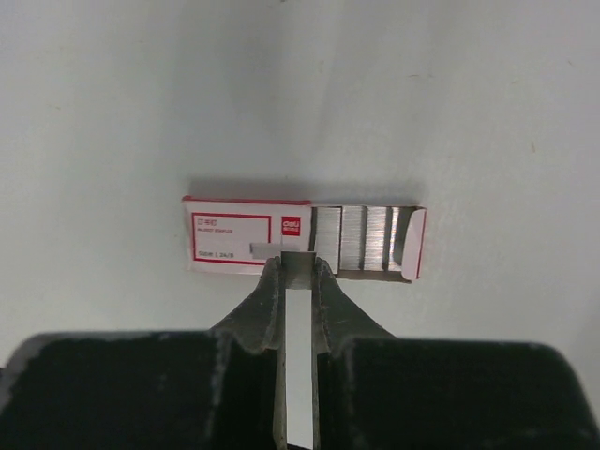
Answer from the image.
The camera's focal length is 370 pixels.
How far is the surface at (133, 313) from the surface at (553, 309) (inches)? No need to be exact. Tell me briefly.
approx 9 inches

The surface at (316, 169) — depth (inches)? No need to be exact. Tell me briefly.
That's 8 inches.

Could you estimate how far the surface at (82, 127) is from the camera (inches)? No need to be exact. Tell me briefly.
The surface at (82, 127) sits about 8 inches away.

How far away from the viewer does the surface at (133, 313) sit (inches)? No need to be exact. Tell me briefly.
It's 9 inches away.

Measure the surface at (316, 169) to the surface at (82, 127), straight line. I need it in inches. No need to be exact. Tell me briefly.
approx 5 inches

